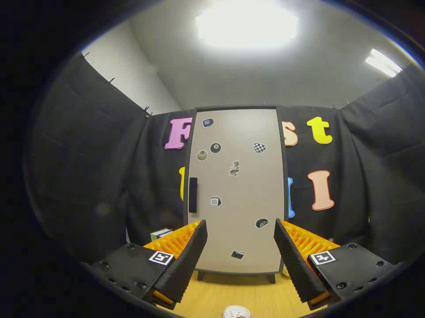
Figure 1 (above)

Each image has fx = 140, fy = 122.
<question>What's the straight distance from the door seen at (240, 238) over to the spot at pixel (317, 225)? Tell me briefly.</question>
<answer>Estimated: 25.4 inches.</answer>
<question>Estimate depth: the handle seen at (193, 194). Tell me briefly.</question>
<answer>Maybe 19.9 inches.</answer>
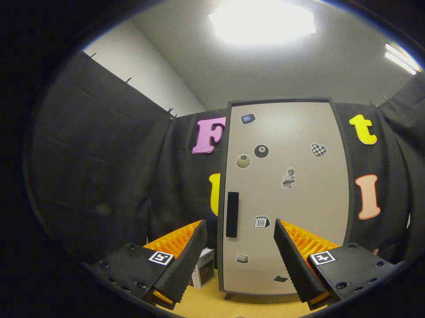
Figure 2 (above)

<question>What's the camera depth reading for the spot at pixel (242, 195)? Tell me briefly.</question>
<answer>Estimated at 14.8 inches.</answer>
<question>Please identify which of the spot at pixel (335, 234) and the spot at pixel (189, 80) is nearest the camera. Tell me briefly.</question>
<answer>It looks like the spot at pixel (335, 234) is nearer.</answer>
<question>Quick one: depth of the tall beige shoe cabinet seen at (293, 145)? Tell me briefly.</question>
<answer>About 14.0 inches from the camera.</answer>
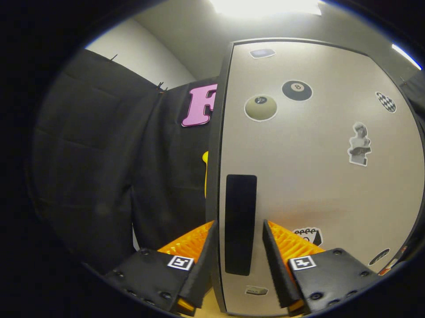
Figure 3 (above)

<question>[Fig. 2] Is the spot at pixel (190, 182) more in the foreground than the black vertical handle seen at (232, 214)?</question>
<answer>no</answer>
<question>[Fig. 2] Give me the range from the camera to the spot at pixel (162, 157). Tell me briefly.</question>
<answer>I'd say 46.0 inches.</answer>
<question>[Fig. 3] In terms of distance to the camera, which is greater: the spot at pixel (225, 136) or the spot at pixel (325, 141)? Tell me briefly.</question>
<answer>The spot at pixel (225, 136) is deeper.</answer>
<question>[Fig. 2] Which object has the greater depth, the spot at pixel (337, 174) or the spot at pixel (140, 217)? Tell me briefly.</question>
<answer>the spot at pixel (140, 217)</answer>
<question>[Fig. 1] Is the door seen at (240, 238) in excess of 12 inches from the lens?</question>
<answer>yes</answer>
